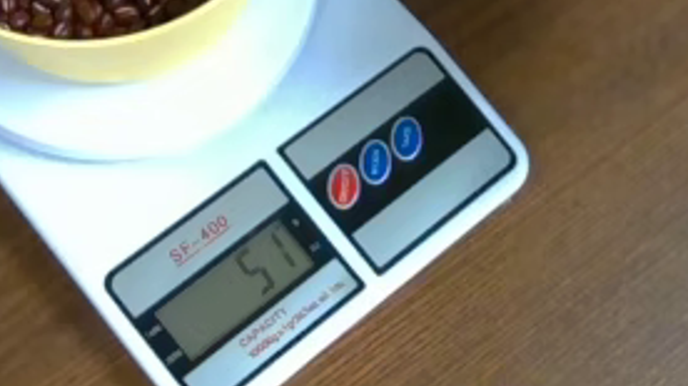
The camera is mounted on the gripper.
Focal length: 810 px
Camera-to-surface at (x=46, y=349) range? Give it in mm. Approx. 270 millimetres
Under 610 millimetres from the camera, the surface at (x=200, y=277)? Answer yes or no. Yes
In three-dimensional space, how far apart are the surface at (x=277, y=90) and the surface at (x=434, y=13)? Give it in mm. Approx. 82 millimetres
From where this photo was taken, how far away is the surface at (x=277, y=90)? Give it in mm. Approx. 287 millimetres
Need depth of the surface at (x=434, y=13) from the camera. Give it in mm. Approx. 331 millimetres
